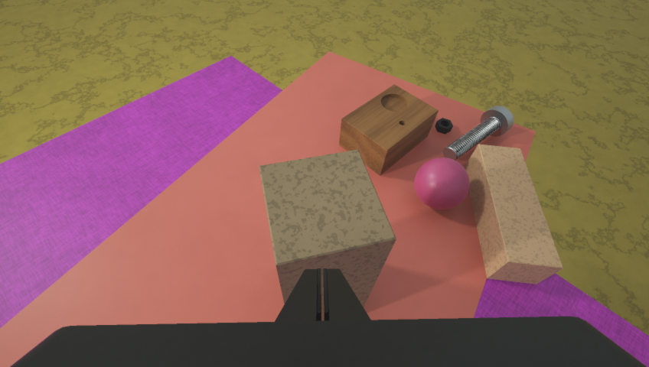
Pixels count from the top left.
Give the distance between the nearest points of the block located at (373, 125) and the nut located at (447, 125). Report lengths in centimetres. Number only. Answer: 1.7
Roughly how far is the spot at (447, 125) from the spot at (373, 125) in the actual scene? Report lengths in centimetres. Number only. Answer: 13.1
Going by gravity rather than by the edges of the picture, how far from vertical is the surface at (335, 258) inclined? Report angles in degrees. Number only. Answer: 0
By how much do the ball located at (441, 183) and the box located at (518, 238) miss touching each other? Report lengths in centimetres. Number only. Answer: 1.6
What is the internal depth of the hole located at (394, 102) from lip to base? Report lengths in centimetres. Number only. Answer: 0.5
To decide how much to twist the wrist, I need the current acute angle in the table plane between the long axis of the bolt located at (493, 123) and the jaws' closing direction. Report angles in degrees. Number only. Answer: 37
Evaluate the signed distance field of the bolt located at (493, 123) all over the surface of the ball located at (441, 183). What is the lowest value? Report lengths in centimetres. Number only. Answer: 2.6
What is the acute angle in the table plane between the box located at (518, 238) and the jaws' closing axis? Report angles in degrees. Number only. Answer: 83
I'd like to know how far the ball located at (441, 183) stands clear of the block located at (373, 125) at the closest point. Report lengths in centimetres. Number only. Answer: 3.5
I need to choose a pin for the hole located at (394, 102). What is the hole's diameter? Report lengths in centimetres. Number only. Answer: 3.5
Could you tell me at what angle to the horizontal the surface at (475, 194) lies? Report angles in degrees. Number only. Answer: 90
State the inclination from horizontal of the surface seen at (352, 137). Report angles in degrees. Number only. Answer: 90
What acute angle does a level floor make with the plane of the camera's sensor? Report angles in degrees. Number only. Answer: 37
